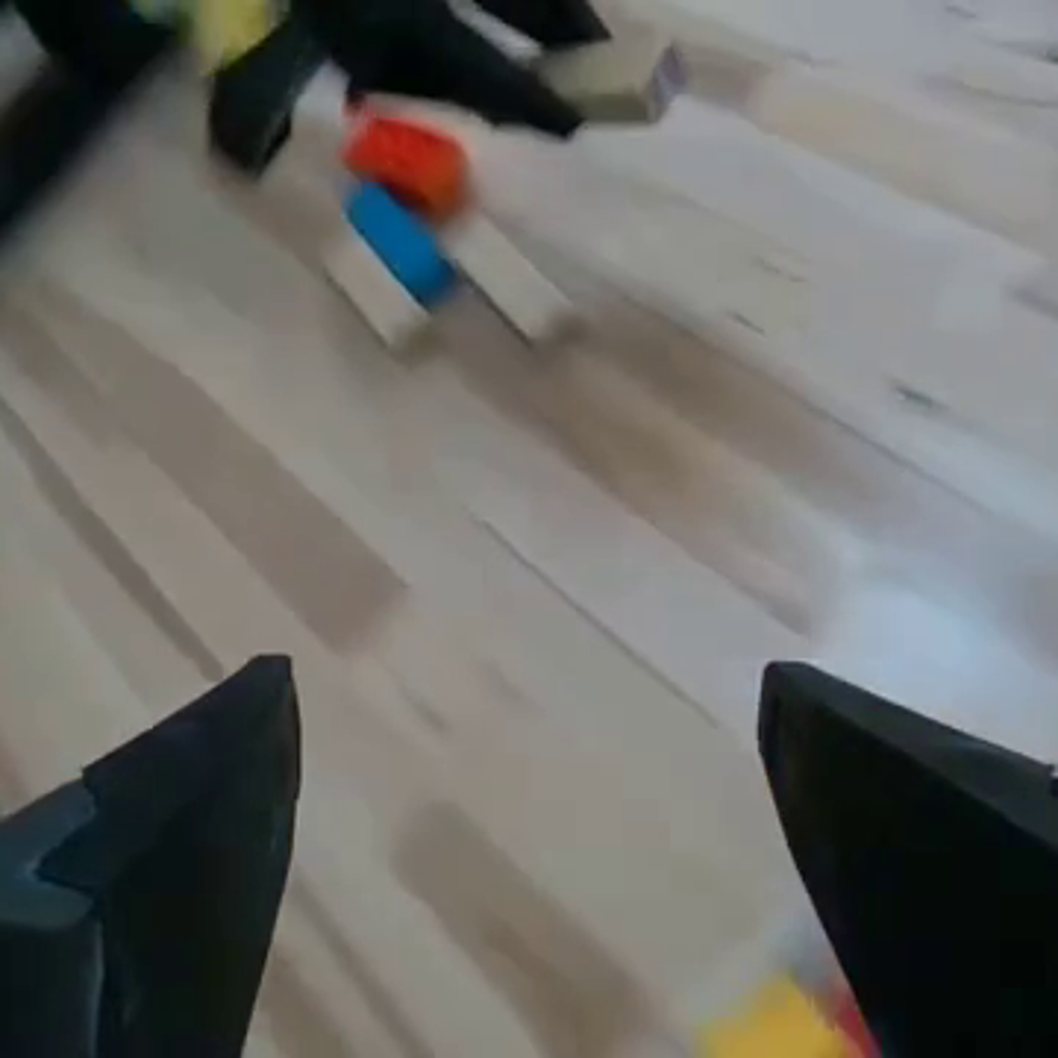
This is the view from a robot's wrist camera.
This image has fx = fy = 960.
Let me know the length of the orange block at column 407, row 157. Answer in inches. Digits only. 2.7
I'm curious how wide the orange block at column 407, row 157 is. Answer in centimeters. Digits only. 3.8
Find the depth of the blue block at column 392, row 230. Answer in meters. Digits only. 0.489
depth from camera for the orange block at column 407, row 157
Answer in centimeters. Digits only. 49.0
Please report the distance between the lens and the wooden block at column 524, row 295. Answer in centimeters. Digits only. 46.0
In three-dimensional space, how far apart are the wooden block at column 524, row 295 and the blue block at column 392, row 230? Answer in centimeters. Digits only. 8.3
